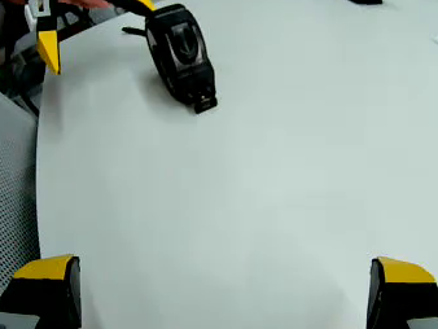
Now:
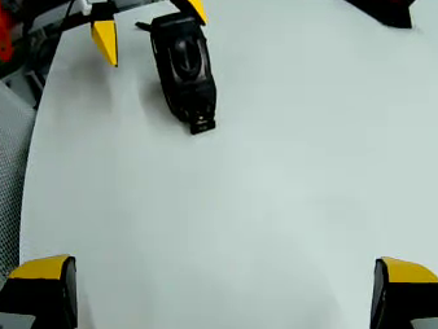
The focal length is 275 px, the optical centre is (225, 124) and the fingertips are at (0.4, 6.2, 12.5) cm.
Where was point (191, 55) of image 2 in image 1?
[188, 38]
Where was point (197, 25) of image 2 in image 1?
[189, 14]
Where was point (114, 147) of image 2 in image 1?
[122, 135]
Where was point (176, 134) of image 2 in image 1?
[180, 115]
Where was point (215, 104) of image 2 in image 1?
[214, 84]
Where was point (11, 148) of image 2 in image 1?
[17, 155]
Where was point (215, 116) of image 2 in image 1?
[216, 94]
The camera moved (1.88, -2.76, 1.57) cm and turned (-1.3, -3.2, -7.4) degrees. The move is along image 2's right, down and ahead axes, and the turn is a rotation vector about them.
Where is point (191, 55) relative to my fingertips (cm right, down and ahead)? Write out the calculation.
Match in image 1: (188, 38)
Lens distortion: small
With the camera's turn undone = (188, 38) rotated by (1.3, 3.2, 7.4) degrees = (215, 28)
Shift in y = 28 - 55 = -27 px
Pixels from centre = 28 - 124 = -96 px
Depth = (focal length * move down - pixels from centre * move ahead) / shift = (275 * (-2.76) - (-96) * 1.57) / (-27) = (-759 - (-150.72)) / (-27) = -608.28 / (-27) = 22.5 cm
Right of the camera ≈ -2.9 cm
Down from the camera ≈ -5.8 cm
Offset = (right, down, depth) - fingertips = (-2.9, -5.8, 22.5) - (0.4, 6.2, 12.5) = (-3.3, -12.0, 10.0) cm
Between the fingers? no
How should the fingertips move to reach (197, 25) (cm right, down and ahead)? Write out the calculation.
Match in image 1: (189, 14)
Lens distortion: small
With the camera's turn undone = (189, 14) rotated by (1.3, 3.2, 7.4) degrees = (219, 4)
Shift in x = 219 - 197 = 22 px
Pixels from centre = 219 - 225 = -6 px
Depth = (focal length * move right - pixels from centre * move ahead) / shift = (275 * 1.88 - (-6) * 1.57) / 22 = (517 - (-9.42)) / 22 = 526.42 / 22 = 23.9 cm
Right of the camera ≈ -2.6 cm
Down from the camera ≈ -9.1 cm
Offset = (right, down, depth) - fingertips = (-2.6, -9.1, 23.9) - (0.4, 6.2, 12.5) = (-3.0, -15.3, 11.4) cm
Between the fingers? no
